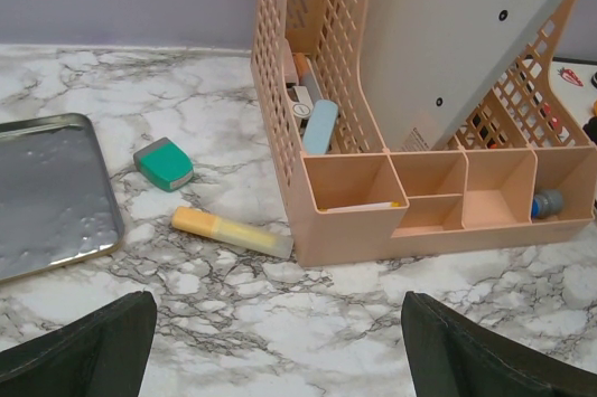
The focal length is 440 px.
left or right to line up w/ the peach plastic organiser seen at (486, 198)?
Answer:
right
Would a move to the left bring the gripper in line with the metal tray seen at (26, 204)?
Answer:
yes
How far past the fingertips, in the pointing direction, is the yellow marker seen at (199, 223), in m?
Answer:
0.205 m
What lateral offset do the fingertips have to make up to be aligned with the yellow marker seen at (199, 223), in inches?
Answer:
3.4 in left
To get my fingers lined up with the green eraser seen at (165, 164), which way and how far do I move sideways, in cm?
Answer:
12.8 cm left
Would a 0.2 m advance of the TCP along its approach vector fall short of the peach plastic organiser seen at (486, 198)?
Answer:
yes
